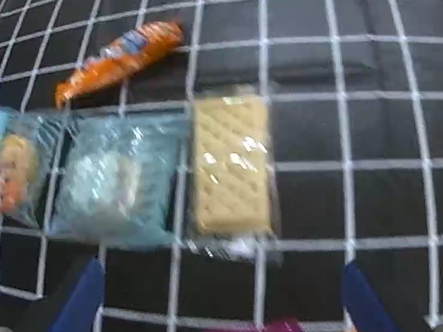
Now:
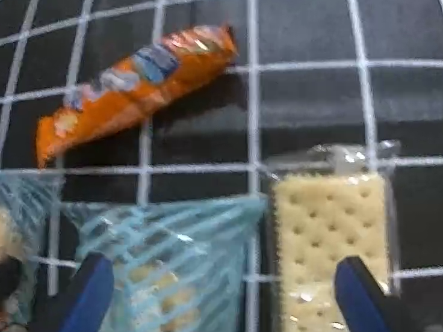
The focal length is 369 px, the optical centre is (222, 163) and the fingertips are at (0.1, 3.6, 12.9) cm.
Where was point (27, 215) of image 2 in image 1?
[44, 135]
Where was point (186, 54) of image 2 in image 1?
[152, 35]
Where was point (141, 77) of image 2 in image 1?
[124, 50]
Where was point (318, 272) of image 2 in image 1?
[217, 152]
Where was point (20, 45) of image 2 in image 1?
[45, 38]
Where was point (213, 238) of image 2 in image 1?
[157, 135]
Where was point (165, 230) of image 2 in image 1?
[130, 125]
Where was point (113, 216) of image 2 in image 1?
[98, 123]
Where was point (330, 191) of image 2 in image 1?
[226, 104]
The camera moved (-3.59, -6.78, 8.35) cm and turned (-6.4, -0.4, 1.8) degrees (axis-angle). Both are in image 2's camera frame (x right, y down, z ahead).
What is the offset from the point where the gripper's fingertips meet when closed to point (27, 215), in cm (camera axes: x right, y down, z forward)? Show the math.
In image 1: (44, 135)
Lens distortion: too large to triangulate
Depth by eye ~ 15.6 cm
Right of the camera ~ -9.2 cm
Down from the camera ~ 2.5 cm
From the fingertips = (right, down, depth) - fingertips = (-9.2, 2.5, 15.6) - (0.1, 3.6, 12.9) = (-9.3, -1.1, 2.7) cm
Between the fingers? no
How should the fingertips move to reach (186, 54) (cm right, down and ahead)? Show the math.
In image 1: (152, 35)
Lens distortion: too large to triangulate
Depth by eye ~ 15.0 cm
Right of the camera ~ -1.5 cm
Down from the camera ~ -4.6 cm
From the fingertips = (right, down, depth) - fingertips = (-1.5, -4.6, 15.0) - (0.1, 3.6, 12.9) = (-1.6, -8.2, 2.1) cm
Between the fingers? no
